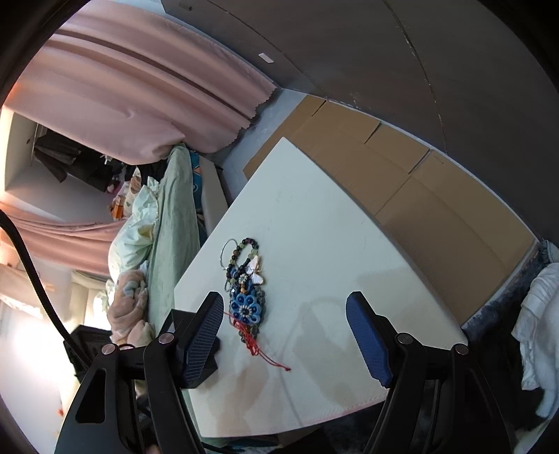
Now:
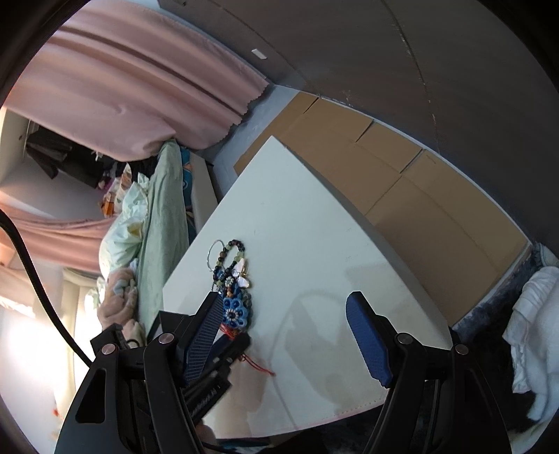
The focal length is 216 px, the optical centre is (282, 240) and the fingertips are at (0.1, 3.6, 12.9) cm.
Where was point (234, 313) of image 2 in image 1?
[247, 309]
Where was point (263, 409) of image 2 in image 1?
[271, 407]
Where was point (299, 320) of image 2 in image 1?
[312, 315]
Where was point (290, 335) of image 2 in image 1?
[302, 331]
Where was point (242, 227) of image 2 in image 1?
[254, 227]
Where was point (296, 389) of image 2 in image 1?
[305, 385]
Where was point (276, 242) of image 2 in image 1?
[290, 239]
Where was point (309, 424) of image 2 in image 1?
[313, 421]
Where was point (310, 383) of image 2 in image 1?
[319, 379]
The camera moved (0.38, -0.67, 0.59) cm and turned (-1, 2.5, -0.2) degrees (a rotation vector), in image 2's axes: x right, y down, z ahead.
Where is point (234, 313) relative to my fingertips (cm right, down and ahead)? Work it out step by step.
Match in image 1: (247, 309)
Lens distortion: small
With the camera's turn undone = (247, 309) rotated by (1, -2.5, 0.2) degrees = (237, 305)
Disparity in y = 305 - 313 = -8 px, too small to triangulate
Depth: about 24.0 cm
Right of the camera: about -5.7 cm
Down from the camera: about 8.6 cm
Offset = (right, down, depth) - fingertips = (-5.7, 8.6, 24.0) - (0.1, 3.6, 12.9) = (-5.8, 5.0, 11.1) cm
Would the fingertips close on that exact spot? no
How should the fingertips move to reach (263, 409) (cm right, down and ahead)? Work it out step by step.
Match in image 1: (271, 407)
Lens distortion: too large to triangulate
Depth: about 18.5 cm
Right of the camera: about -2.1 cm
Down from the camera: about 18.9 cm
Offset = (right, down, depth) - fingertips = (-2.1, 18.9, 18.5) - (0.1, 3.6, 12.9) = (-2.2, 15.3, 5.6) cm
Would the fingertips close on that exact spot? no
